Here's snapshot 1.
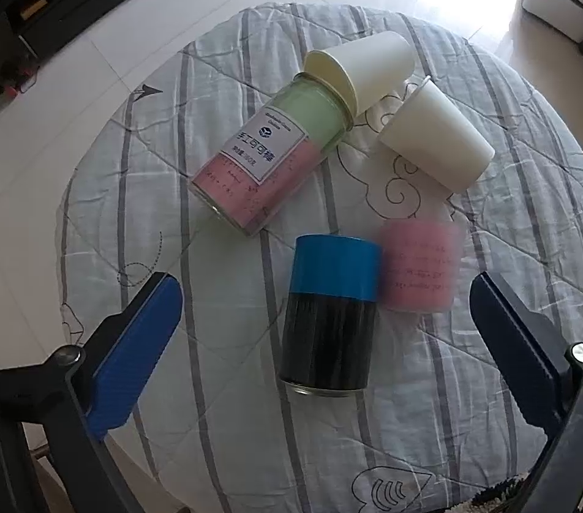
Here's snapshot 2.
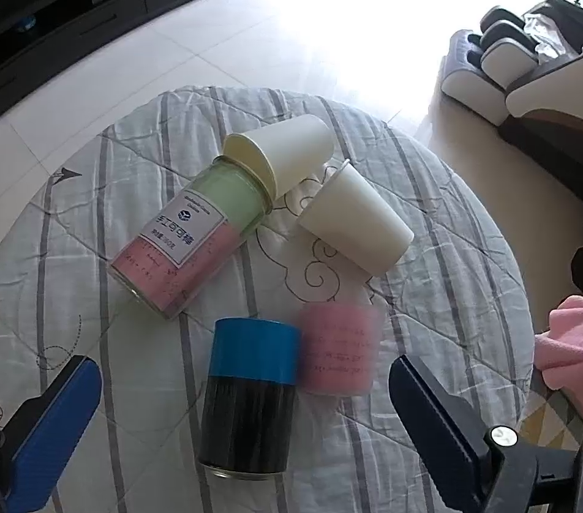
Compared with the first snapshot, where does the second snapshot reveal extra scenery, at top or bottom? top
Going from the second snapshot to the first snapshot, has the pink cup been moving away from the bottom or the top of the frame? the bottom
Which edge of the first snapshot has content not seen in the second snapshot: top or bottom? bottom
